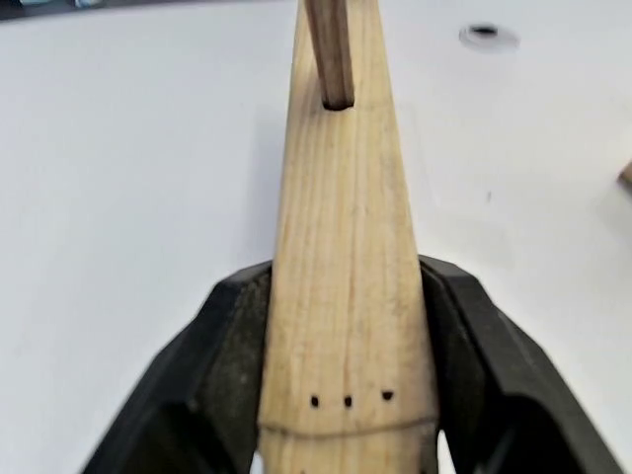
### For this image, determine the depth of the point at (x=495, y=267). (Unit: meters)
That's 0.159 meters.

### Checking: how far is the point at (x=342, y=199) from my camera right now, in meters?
Roughly 0.092 meters from the viewpoint.

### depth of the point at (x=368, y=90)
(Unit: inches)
Its depth is about 4.4 inches.

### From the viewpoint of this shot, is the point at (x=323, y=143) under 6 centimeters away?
No

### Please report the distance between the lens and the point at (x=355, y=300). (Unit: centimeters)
Around 7.6 centimeters.

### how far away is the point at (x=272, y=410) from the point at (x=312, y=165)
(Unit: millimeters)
My estimate is 72 millimeters.

